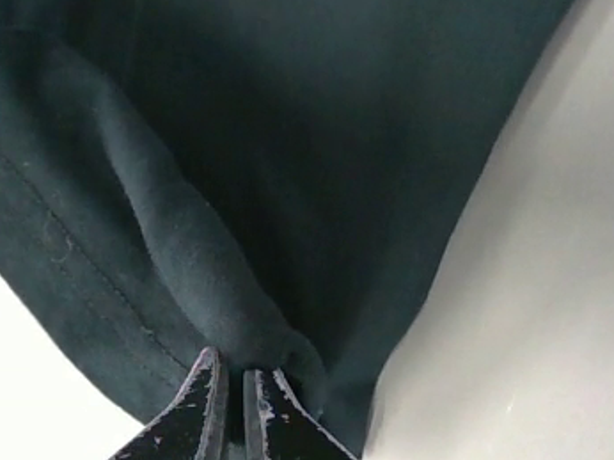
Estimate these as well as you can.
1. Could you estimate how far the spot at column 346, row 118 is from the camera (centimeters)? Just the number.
21
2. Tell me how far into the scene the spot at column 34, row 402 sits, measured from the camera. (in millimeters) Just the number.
384
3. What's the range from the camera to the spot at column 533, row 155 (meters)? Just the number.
0.19
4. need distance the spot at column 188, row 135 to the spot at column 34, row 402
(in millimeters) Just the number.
221
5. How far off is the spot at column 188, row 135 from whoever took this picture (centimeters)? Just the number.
25
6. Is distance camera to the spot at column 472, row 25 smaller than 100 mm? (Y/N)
N
